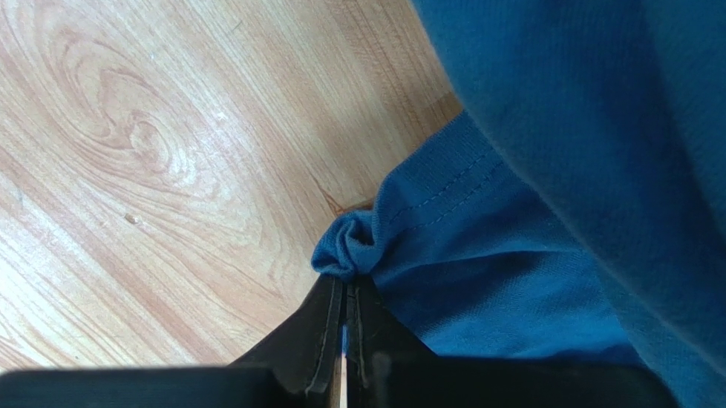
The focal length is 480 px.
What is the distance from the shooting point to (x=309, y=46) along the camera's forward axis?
0.398 feet

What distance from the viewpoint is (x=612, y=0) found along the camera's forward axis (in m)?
0.12

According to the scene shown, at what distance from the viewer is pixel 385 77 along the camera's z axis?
0.13m

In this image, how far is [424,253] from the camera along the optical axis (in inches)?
5.61

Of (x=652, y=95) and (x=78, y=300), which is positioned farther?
(x=78, y=300)

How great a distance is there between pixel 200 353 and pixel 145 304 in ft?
0.10

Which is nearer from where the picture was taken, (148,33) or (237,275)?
(148,33)

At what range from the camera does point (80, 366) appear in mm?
171

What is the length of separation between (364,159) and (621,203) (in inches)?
2.70

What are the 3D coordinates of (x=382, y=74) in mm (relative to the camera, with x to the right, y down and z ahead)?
(5, -34, 126)

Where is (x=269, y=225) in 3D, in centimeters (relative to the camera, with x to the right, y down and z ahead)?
(-2.9, 0.7, 14.7)

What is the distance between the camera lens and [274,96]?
0.13 m

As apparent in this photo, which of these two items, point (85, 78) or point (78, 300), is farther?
point (78, 300)

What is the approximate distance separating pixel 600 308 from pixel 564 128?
0.07 metres

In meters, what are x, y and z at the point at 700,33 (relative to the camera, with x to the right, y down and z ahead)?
(0.079, -0.040, 0.116)

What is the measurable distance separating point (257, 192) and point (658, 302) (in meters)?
0.12

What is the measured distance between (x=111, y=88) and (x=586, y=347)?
0.564 feet

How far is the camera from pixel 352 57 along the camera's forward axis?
12.4 cm

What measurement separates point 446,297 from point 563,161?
0.188ft

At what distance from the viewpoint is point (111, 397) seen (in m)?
0.03

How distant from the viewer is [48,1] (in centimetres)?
11.1
